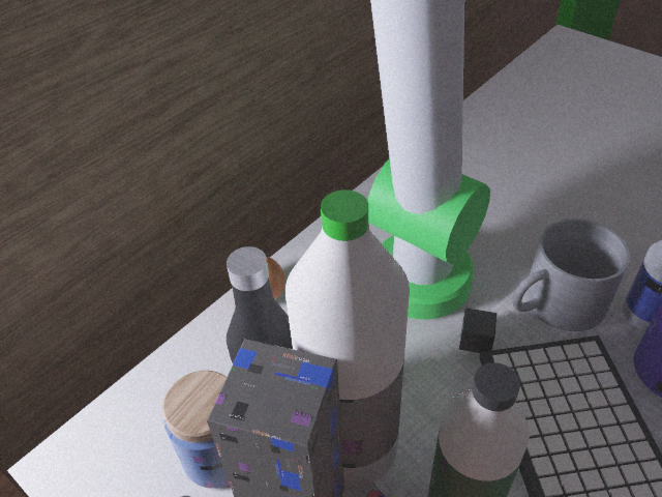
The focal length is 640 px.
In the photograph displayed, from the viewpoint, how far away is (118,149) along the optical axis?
708 mm

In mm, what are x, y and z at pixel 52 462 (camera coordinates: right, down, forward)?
(-271, 208, 620)

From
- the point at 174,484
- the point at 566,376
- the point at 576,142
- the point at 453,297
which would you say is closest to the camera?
the point at 174,484

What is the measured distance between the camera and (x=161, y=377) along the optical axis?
68.2 cm

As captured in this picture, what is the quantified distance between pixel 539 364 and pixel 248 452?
1.162 feet

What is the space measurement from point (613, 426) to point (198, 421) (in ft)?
1.265

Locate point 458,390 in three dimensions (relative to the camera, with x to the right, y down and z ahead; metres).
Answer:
(0.131, 0.146, 0.654)

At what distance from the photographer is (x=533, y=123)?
969 millimetres

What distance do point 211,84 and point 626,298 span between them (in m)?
0.540

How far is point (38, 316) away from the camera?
0.730 m

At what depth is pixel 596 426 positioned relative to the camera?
23.80 inches

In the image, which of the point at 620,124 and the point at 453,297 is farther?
the point at 620,124

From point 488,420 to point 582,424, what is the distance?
8.68 inches

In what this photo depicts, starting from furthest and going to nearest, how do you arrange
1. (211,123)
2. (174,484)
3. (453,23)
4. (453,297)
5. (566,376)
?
(211,123)
(453,297)
(566,376)
(174,484)
(453,23)

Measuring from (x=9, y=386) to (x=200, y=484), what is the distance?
30.5 cm

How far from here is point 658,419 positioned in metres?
0.624

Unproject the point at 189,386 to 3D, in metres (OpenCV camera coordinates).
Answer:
(-0.123, 0.120, 0.553)

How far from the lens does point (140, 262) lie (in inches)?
32.16

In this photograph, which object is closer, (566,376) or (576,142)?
(566,376)

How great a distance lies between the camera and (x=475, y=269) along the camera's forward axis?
770 millimetres

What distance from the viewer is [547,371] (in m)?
0.647

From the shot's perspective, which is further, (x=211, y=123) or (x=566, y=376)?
(x=211, y=123)

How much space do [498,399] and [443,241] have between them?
0.231 meters
